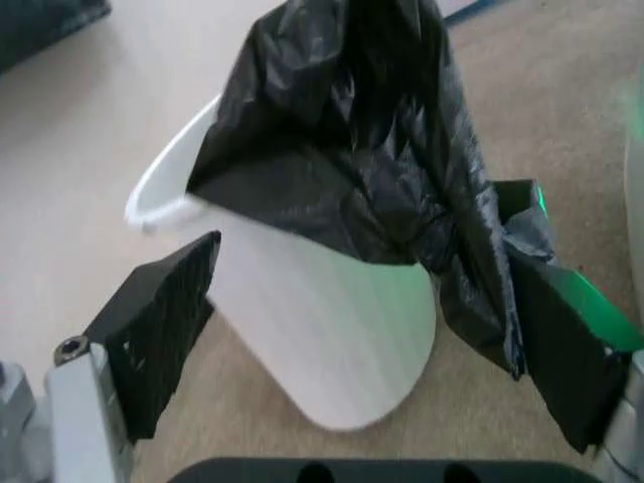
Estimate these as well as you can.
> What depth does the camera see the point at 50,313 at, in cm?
45.5
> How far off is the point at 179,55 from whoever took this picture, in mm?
643
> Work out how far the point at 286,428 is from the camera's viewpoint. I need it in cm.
42.7
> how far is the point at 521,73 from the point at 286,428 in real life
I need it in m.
0.641
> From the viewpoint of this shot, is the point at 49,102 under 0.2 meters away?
no
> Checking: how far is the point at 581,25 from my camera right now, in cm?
62.8
